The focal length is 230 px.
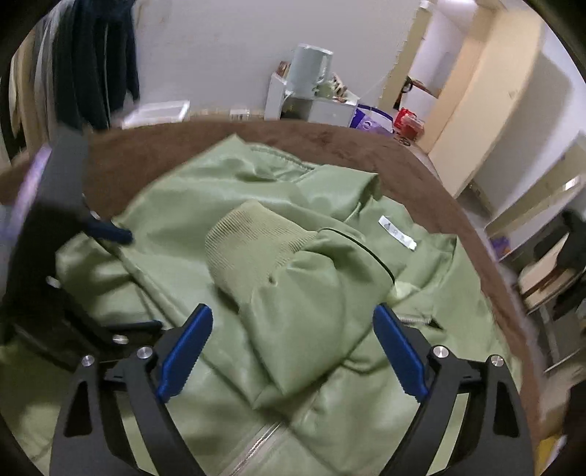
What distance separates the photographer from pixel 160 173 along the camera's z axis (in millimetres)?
272

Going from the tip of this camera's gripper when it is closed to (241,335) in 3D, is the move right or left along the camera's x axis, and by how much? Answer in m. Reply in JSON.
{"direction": "left", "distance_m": 0.042}

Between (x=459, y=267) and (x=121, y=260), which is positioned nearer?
(x=121, y=260)

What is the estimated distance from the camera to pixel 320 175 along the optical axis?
0.286 meters

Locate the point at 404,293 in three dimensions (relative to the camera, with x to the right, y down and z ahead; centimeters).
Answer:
(12.2, 5.2, 22.3)

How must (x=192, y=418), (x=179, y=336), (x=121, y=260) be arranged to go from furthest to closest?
1. (x=121, y=260)
2. (x=192, y=418)
3. (x=179, y=336)

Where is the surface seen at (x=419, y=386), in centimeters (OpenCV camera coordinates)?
(4.4, 4.9, 5.8)

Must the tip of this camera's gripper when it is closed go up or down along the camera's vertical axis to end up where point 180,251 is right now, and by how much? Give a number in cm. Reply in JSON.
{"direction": "up", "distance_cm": 3.0}

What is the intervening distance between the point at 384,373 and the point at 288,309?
0.319ft

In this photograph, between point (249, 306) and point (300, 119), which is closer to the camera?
point (249, 306)

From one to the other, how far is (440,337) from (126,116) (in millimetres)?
1398

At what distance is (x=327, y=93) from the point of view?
91.6 cm

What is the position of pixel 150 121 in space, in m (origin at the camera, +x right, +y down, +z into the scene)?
(-0.661, -0.576, 0.793)

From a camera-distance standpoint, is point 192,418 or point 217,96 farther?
point 217,96

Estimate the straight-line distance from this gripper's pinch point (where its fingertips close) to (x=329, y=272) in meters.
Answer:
0.046

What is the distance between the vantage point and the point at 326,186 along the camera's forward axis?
0.276 m

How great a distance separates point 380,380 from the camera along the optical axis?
0.147 meters

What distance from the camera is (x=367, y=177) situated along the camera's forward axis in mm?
282

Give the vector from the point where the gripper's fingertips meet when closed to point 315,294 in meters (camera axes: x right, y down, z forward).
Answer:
(0.015, -0.003, 0.024)

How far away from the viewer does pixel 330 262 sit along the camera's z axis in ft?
0.562

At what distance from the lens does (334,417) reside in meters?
0.124

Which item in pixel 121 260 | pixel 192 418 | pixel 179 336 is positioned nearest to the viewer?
pixel 179 336

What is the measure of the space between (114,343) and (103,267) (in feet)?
0.349

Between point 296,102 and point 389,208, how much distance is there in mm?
909

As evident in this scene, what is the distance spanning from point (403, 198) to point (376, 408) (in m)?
0.308

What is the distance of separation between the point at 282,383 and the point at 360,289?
0.093 metres

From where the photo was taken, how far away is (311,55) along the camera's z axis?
732 mm
